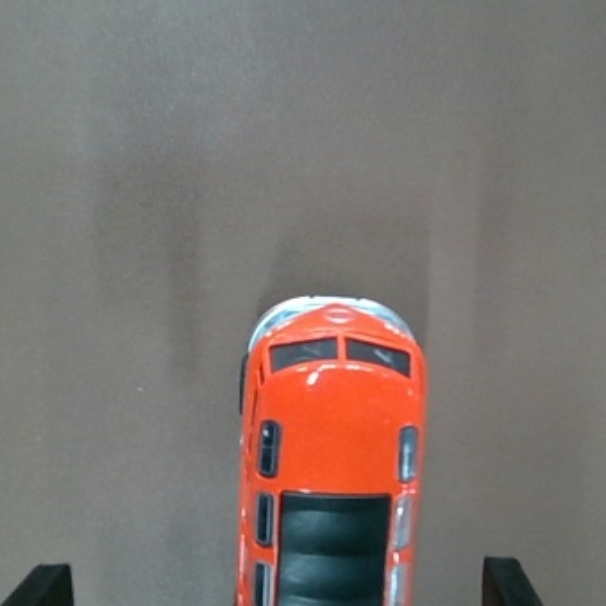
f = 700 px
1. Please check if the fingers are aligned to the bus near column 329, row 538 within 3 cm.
Yes
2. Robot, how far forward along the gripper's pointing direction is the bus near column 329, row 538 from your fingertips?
Close to 0.6 cm.
